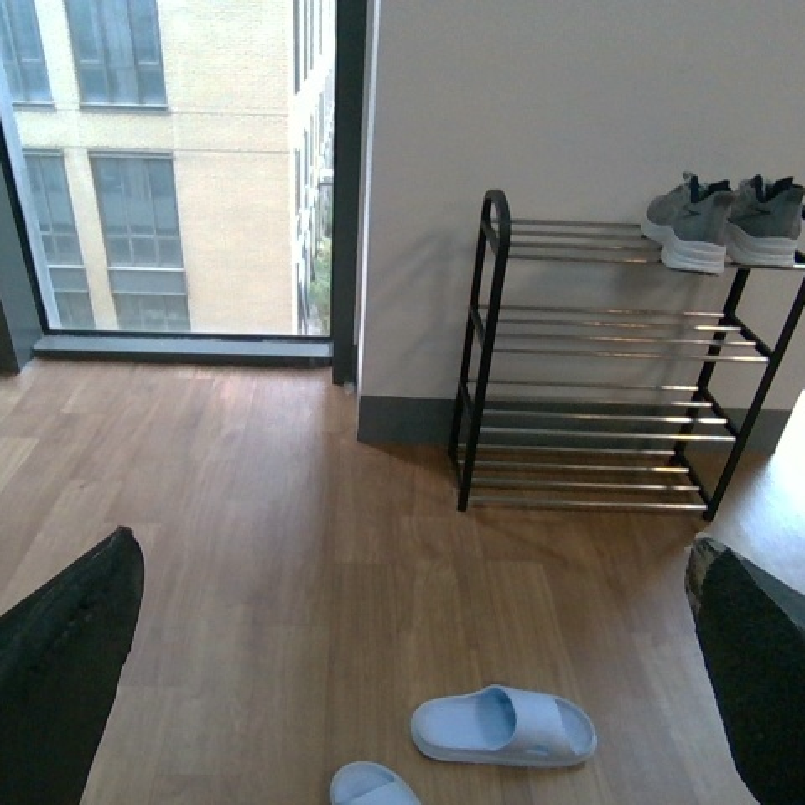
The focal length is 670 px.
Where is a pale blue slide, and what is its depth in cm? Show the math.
Pixel: (500, 725)
Edges: (411, 719), (595, 732)
Size in the image = √((595 - 411)² + (732 - 719)²) = 184 px
True size ≈ 23.1 cm
Depth = focal length · true size / size in the image = 670 · 23.1 / 184 = 84.1 cm
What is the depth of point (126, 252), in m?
1.597
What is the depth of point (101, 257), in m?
1.605
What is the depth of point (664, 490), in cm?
121.8
